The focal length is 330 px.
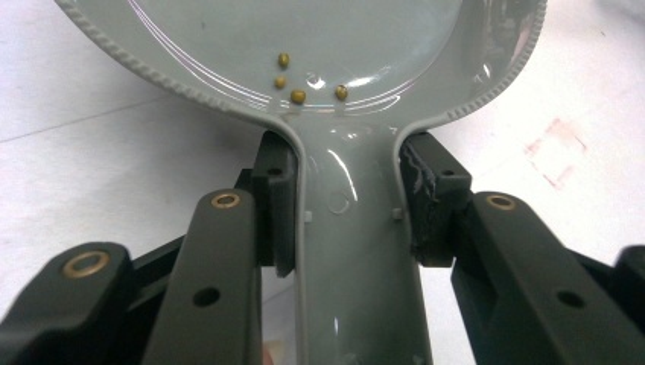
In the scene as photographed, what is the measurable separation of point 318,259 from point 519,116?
0.17 metres

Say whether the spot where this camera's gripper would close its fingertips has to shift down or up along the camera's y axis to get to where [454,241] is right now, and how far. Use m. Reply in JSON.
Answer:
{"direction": "down", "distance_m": 0.019}

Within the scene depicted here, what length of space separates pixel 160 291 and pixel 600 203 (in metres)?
0.22

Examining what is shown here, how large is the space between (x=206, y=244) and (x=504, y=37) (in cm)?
11.8

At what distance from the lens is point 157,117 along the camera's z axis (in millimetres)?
133

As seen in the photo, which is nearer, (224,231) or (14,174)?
(224,231)

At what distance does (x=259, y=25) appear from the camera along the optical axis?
0.381ft

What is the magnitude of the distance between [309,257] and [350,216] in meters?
0.01

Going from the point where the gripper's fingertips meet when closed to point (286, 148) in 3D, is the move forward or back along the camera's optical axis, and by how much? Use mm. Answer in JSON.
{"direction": "back", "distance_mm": 18}

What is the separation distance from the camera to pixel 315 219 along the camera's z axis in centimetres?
8.7

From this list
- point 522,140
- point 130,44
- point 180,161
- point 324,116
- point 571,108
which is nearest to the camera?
point 130,44

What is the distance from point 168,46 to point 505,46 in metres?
0.11

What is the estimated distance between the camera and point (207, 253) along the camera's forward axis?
0.197 ft

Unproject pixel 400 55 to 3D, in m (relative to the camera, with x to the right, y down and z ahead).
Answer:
(0.030, -0.048, 0.125)

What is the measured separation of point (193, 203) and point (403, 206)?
0.259 ft

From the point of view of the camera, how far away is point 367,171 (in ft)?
0.31

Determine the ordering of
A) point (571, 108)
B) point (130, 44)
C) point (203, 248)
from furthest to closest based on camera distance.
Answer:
point (571, 108) → point (130, 44) → point (203, 248)

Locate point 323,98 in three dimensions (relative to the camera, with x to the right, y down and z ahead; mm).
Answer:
(0, -30, 119)

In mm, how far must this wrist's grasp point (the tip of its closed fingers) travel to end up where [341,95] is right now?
29

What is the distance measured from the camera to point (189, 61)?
105mm

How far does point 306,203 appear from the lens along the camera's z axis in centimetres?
8.8

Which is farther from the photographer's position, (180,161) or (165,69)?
(180,161)

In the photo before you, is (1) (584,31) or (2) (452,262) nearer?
(2) (452,262)

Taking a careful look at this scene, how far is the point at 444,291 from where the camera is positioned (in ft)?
0.46

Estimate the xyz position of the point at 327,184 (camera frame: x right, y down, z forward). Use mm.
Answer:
(1, 1, 91)

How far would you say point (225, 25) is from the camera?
0.11 m

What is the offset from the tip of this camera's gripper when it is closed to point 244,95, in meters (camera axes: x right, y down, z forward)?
(-0.031, -0.025, 0.003)
